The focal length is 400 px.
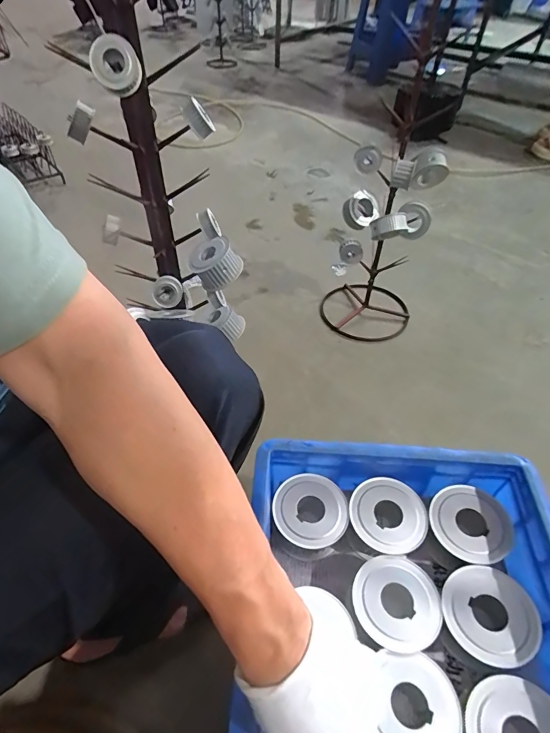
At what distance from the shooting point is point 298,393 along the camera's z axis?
0.88m

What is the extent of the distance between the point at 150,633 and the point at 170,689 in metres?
0.07

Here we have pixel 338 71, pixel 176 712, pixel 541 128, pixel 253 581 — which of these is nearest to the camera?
pixel 253 581

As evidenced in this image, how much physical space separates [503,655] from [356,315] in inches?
30.78

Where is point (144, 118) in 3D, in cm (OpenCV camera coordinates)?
(-16.6, -31.2, 51.2)

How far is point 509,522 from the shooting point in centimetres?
43.6

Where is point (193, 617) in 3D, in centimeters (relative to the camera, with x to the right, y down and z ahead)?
(-11.8, 36.3, 55.5)

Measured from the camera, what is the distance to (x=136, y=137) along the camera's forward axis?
0.52 metres

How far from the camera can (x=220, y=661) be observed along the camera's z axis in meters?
0.53

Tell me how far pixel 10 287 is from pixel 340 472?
0.38 meters

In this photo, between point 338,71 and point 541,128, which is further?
point 338,71

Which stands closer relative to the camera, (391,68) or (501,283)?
(501,283)

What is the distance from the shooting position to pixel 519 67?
1491 millimetres

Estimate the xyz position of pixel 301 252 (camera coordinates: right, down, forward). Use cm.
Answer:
(7.6, -33.9, 120.7)

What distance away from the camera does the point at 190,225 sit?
1.49m

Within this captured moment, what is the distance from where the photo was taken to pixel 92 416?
23.0 centimetres

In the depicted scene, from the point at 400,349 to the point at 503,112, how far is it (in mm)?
1379

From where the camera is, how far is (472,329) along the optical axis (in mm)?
968

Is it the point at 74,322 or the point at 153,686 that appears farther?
the point at 153,686

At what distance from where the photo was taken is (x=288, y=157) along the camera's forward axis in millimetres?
1540

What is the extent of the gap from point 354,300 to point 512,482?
0.69m

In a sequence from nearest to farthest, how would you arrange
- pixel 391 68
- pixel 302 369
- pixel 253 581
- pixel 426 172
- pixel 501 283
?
pixel 253 581 < pixel 426 172 < pixel 302 369 < pixel 501 283 < pixel 391 68

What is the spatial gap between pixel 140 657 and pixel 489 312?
0.98 metres
